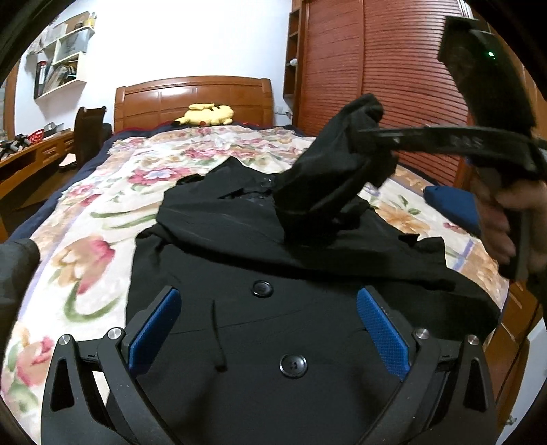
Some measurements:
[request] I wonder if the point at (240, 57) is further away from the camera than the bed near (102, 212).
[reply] Yep.
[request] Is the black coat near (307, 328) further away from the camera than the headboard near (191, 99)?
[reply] Nope.
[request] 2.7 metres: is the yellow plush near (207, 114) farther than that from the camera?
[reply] Nope.
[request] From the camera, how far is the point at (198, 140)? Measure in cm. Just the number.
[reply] 111.6
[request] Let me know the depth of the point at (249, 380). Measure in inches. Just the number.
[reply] 5.2
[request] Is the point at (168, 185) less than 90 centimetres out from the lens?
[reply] Yep.
